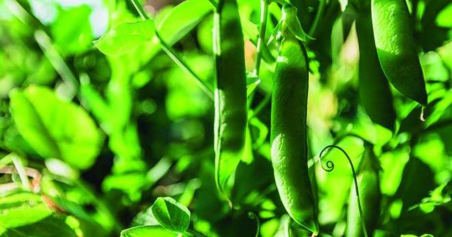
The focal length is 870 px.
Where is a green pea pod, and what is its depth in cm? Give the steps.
Location: (291, 131)
Endpoints: (285, 5), (301, 225)
Size in the image = √((301 − 285)² + (225 − 5)²) = 221 px
True size ≈ 7.8 cm
Distance from the camera = focal length × true size ÷ size in the image = 870 × 7.8 ÷ 221 = 30.7 cm
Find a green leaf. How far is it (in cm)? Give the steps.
Location: (55, 127)
Endpoints: (10, 93), (96, 156)
Size in the image = √((96 − 10)² + (156 − 93)²) = 107 px
True size ≈ 4.9 cm
Distance from the camera = focal length × true size ÷ size in the image = 870 × 4.9 ÷ 107 = 39.8 cm
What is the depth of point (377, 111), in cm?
34.5
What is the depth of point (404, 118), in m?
0.357
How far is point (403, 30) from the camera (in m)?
0.314
